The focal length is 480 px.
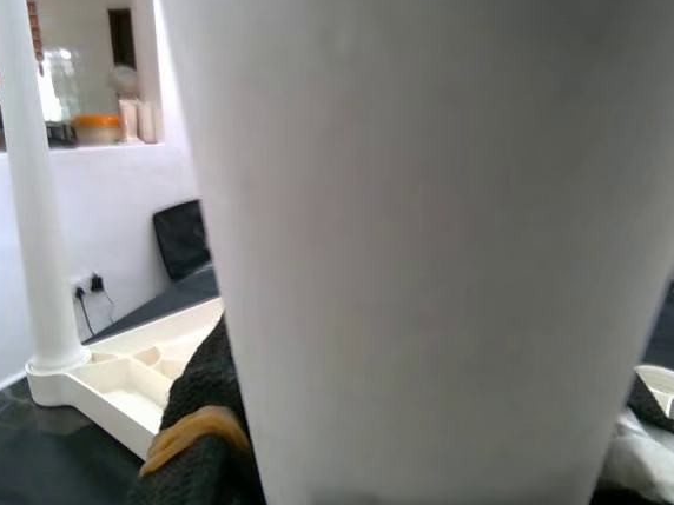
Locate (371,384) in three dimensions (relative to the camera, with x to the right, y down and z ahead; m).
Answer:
(0.004, 0.015, 0.056)

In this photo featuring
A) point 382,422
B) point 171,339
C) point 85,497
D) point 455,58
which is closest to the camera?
point 455,58

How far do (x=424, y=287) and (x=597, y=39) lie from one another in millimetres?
26

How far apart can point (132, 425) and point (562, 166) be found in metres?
0.390

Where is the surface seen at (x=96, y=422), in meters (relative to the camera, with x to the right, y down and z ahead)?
(-0.198, 0.139, 0.397)

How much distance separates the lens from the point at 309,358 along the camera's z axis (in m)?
0.055

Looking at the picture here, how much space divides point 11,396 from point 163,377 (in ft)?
0.493

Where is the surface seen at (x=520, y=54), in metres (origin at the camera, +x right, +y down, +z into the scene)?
(0.015, -0.016, 0.037)

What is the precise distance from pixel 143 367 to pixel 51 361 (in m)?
0.076

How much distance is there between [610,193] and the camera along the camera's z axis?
0.044 meters

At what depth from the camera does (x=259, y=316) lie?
57 millimetres

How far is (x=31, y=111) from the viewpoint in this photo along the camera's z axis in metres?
0.381

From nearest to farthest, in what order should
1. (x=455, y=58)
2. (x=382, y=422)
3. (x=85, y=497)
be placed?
1. (x=455, y=58)
2. (x=382, y=422)
3. (x=85, y=497)

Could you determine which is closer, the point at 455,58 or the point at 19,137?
the point at 455,58

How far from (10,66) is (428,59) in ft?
1.443

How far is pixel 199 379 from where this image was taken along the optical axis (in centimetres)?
7.0

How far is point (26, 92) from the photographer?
376mm

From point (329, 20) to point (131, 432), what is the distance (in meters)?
0.394

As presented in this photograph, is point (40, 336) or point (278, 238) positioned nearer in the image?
point (278, 238)

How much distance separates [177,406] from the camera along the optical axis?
6.9cm

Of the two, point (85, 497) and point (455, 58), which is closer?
point (455, 58)

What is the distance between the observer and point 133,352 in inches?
18.50

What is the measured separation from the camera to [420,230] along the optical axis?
4.5 centimetres
